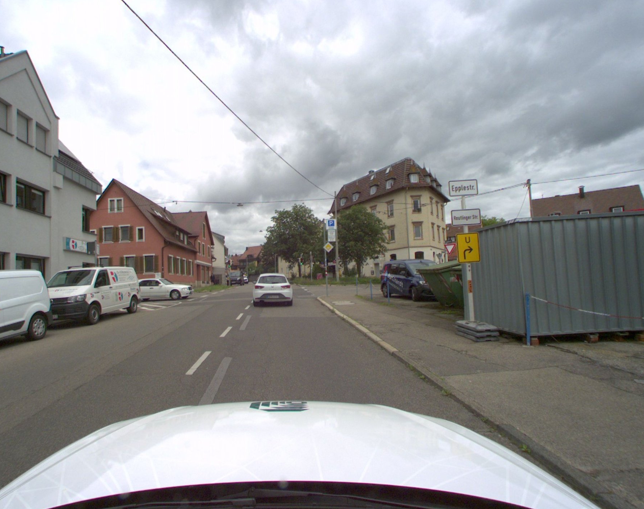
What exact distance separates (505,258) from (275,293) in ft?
29.8

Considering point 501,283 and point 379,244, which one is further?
point 379,244

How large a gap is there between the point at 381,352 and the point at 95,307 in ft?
31.3

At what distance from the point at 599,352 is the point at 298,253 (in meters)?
39.6

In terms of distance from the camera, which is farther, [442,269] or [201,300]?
[201,300]

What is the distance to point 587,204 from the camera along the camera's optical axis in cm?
5870

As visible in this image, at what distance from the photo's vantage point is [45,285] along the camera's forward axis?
28.2 feet

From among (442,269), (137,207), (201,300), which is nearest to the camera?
(442,269)

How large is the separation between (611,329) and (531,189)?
34432 mm

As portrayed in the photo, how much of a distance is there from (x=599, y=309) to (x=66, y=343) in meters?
10.7

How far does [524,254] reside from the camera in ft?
22.1

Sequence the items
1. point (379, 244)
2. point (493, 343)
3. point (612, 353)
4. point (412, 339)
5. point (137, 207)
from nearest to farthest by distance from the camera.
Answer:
point (612, 353) → point (493, 343) → point (412, 339) → point (137, 207) → point (379, 244)

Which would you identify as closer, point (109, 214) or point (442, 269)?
point (442, 269)

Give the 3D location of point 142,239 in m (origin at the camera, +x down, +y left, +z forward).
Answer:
(-1.36, 16.36, 29.89)

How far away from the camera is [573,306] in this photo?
263 inches

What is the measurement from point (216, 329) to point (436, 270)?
712 cm

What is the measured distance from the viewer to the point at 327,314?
1235cm

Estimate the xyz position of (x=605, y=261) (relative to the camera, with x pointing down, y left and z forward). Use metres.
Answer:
(0.14, -4.88, 6.90)

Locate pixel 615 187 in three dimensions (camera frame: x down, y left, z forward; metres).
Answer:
(-9.63, -42.66, 59.01)

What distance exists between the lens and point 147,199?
36.9m

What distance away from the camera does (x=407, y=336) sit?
7704mm

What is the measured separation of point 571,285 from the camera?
680 cm

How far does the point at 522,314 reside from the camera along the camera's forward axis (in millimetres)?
6678
